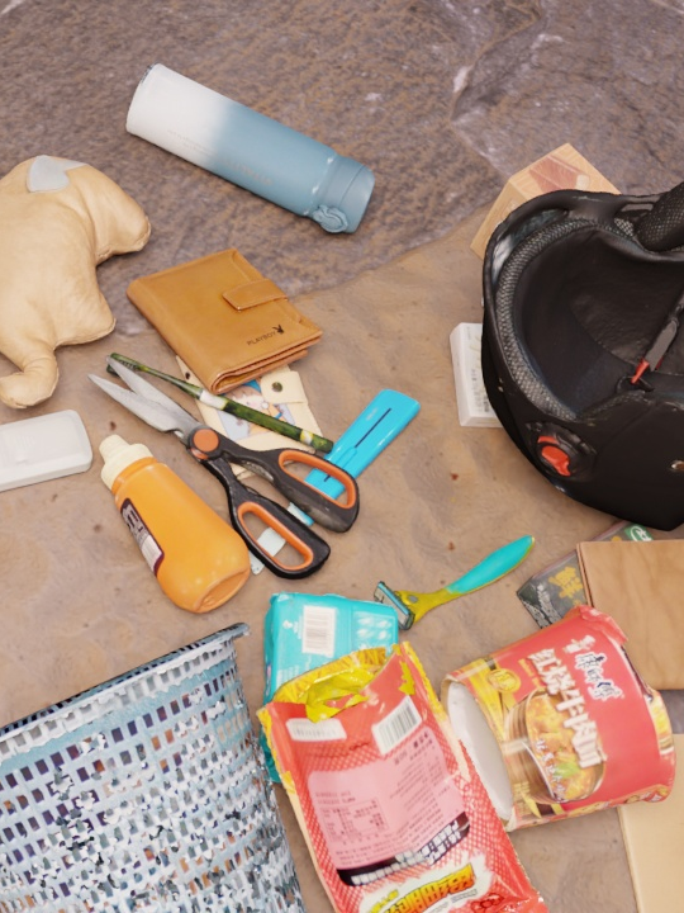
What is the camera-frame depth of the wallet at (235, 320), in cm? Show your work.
Opposite edges: (128, 289), (320, 335)
Physical size parallel to the image plane: about 15.7 cm
Apparent size = sqrt((320 - 128)^2 + (335 - 289)^2) = 197 px
Focal length: about 1160 px
Depth = focal length * physical size / apparent size = 1160 * 15.7 / 197 = 92.4 cm
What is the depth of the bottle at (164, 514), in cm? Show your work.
Opposite edges: (98, 448), (240, 589)
Physical size parallel to the image plane: about 14.5 cm
Apparent size = sqrt((240 - 98)^2 + (589 - 448)^2) = 200 px
Depth = focal length * physical size / apparent size = 1160 * 14.5 / 200 = 84.1 cm
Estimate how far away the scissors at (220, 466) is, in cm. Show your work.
Opposite edges: (90, 379), (349, 529)
Physical size parallel to the image plane: about 22.5 cm
Apparent size = sqrt((349 - 90)^2 + (529 - 379)^2) = 299 px
Depth = focal length * physical size / apparent size = 1160 * 22.5 / 299 = 87.3 cm
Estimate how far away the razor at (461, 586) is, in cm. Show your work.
Opposite edges: (375, 597), (533, 546)
Physical size parallel to the image plane: about 12.5 cm
Apparent size = sqrt((533 - 375)^2 + (597 - 546)^2) = 166 px
Depth = focal length * physical size / apparent size = 1160 * 12.5 / 166 = 87.3 cm
